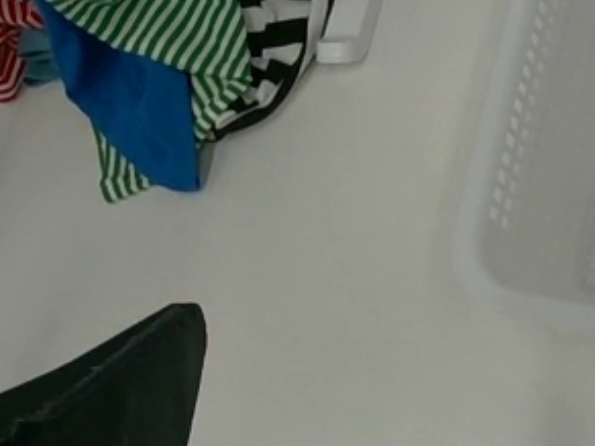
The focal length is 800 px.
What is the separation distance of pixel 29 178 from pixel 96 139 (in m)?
0.074

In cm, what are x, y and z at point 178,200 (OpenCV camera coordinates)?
(-8.7, -1.7, 62.1)

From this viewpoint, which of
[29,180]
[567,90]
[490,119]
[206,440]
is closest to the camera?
[490,119]

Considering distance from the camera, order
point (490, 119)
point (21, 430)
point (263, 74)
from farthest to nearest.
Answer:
point (263, 74) > point (490, 119) > point (21, 430)

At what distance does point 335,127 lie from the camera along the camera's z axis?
1.899 ft

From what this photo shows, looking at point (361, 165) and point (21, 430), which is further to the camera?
point (361, 165)

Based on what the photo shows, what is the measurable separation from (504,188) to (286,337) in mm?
197

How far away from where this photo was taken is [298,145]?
58.7 cm

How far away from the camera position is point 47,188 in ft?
2.264

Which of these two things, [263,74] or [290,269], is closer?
[290,269]

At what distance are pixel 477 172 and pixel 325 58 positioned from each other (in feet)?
0.723

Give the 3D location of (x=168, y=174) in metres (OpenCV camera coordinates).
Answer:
(-0.093, -0.036, 0.610)

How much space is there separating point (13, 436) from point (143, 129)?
54.7 cm

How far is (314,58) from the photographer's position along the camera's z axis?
0.611 metres

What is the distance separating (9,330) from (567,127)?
448 millimetres

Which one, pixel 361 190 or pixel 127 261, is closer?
pixel 361 190

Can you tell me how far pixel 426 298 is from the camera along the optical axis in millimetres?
497

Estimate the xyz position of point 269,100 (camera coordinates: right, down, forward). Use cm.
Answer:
(-1.9, -9.0, 60.1)

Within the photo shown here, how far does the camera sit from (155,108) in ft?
1.998

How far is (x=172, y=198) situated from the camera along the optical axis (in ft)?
2.049

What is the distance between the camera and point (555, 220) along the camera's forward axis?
0.446 m

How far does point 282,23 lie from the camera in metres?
0.609
